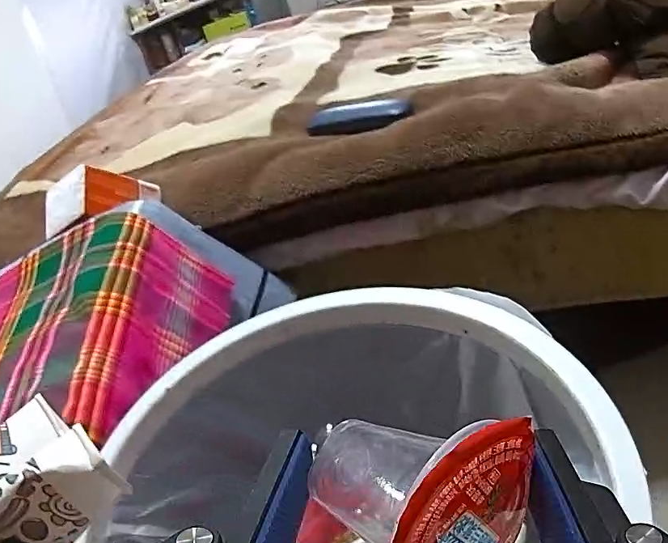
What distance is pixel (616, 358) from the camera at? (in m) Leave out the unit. 0.708
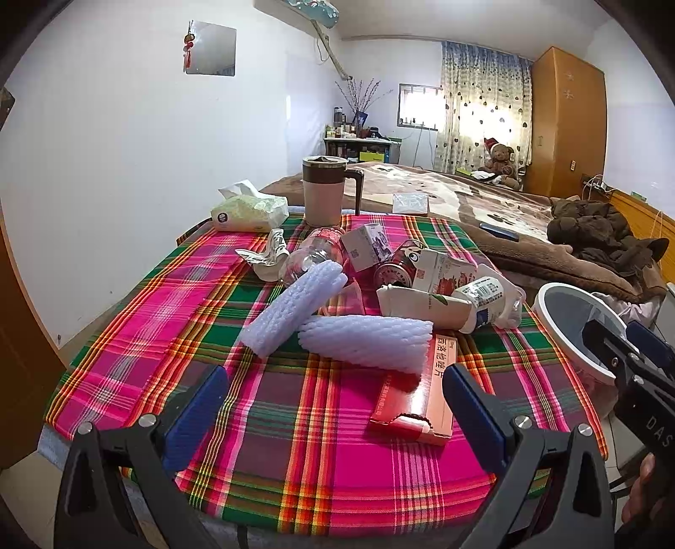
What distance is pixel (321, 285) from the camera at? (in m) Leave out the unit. 0.232
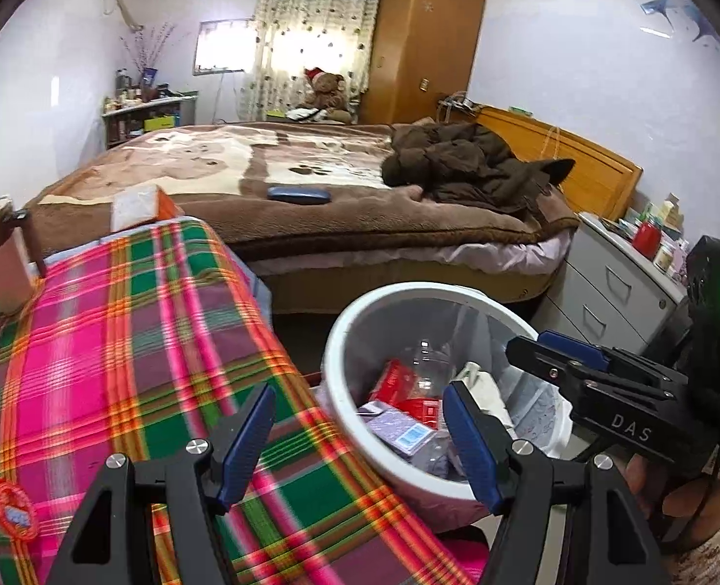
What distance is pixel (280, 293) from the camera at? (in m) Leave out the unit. 0.598
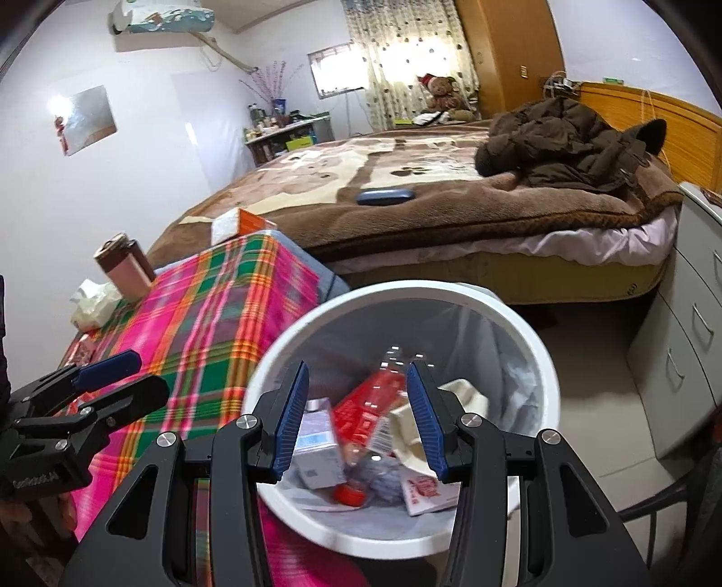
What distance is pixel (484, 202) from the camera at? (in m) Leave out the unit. 0.485
